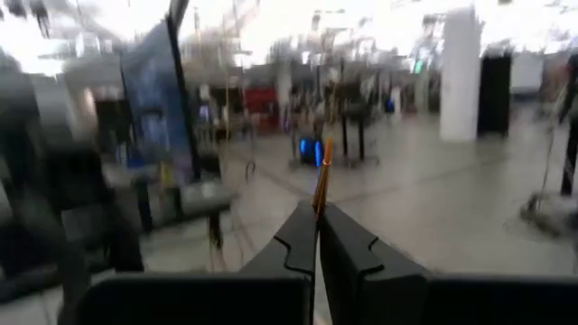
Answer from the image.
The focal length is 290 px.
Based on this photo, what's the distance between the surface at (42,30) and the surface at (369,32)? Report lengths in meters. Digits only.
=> 3.90
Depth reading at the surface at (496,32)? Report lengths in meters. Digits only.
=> 3.34
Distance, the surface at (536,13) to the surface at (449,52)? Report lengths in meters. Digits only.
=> 0.95
